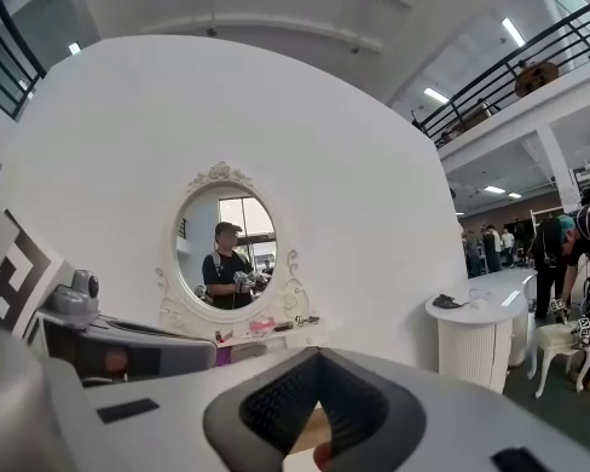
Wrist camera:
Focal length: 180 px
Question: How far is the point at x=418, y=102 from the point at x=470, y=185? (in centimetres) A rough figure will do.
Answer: 268cm.

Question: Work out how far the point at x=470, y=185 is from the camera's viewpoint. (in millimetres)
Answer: 3271mm.

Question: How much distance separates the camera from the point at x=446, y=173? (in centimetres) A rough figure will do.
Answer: 266cm.

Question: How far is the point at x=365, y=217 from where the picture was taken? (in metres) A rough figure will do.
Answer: 0.94m.

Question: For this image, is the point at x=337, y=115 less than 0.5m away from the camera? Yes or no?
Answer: No.

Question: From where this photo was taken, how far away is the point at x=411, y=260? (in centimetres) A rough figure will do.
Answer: 97cm.

